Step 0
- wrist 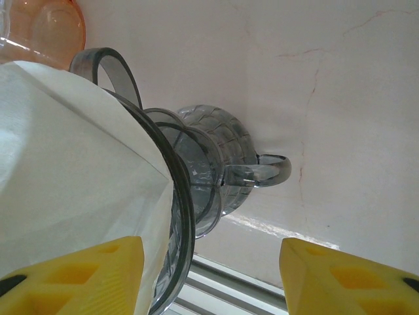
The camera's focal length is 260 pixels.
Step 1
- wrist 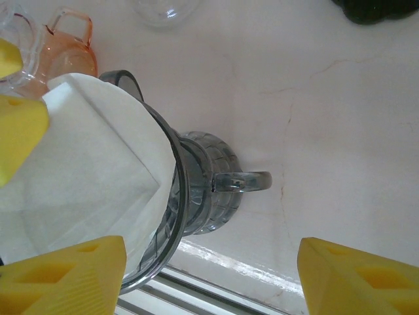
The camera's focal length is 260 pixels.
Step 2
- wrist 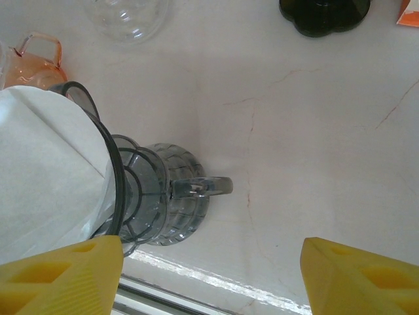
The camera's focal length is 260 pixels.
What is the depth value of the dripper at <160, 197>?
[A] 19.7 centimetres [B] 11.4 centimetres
[A]

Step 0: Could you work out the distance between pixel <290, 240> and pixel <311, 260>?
1.4 centimetres

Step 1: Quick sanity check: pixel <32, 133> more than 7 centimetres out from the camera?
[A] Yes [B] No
[A]

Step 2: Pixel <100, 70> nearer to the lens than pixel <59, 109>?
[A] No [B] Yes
[A]

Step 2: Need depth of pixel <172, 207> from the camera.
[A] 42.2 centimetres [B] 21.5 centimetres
[B]

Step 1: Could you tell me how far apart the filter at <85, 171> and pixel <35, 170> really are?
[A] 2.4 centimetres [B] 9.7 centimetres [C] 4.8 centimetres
[A]

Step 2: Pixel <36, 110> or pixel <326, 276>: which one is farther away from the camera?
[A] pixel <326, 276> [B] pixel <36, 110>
[B]

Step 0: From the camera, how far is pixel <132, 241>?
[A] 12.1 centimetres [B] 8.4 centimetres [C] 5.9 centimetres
[B]

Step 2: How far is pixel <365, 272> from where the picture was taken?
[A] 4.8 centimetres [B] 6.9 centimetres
[B]

